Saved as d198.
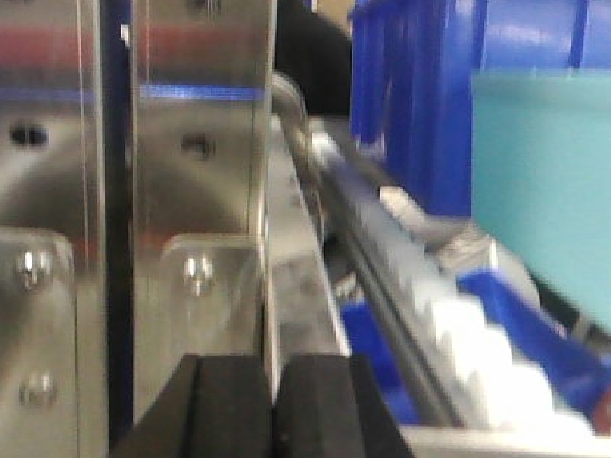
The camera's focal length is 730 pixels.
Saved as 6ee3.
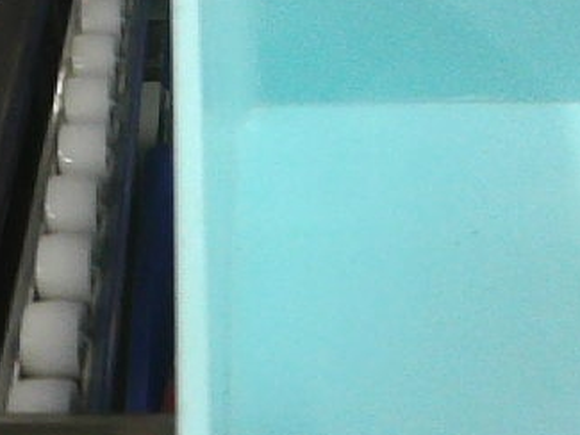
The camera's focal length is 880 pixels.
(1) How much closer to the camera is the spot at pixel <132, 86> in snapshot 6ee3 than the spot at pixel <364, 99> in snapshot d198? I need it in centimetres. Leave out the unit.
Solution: 31.3
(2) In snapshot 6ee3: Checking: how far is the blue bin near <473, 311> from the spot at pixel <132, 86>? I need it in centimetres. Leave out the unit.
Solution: 29.9
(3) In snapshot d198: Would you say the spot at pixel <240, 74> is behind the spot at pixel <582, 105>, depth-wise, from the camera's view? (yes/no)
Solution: no
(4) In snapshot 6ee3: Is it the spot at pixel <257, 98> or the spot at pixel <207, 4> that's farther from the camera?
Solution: spot at pixel <257, 98>
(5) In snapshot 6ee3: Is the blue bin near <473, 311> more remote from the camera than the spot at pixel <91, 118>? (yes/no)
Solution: no
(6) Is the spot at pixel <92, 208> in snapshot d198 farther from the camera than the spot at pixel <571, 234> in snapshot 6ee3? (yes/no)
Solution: yes
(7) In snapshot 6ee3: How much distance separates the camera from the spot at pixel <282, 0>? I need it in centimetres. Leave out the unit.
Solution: 21.7
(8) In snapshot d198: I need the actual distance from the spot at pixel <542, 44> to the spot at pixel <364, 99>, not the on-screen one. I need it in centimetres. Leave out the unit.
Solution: 30.1
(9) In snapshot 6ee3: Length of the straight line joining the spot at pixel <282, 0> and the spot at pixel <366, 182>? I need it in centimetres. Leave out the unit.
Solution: 4.9
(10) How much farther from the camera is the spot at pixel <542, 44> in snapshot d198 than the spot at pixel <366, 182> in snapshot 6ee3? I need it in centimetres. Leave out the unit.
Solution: 27.0
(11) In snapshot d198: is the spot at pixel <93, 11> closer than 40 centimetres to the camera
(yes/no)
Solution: yes
